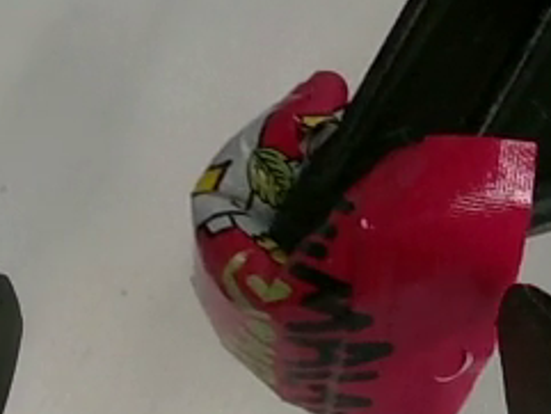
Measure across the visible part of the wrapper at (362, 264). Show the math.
True size ≈ 5.8 cm
Edge pixels: (193, 205), (499, 312)
Size in pixels = √((499 − 193)² + (312 − 205)²) = 324 px
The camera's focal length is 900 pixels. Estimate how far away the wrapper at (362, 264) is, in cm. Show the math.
Depth = focal length × true size / size in pixels = 900 × 5.8 / 324 = 16.1 cm
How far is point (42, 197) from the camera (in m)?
0.368
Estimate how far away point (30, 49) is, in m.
0.373
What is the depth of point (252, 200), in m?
0.168
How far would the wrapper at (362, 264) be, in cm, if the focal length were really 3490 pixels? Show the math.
Depth = focal length × true size / size in pixels = 3490 × 5.8 / 324 = 62.5 cm
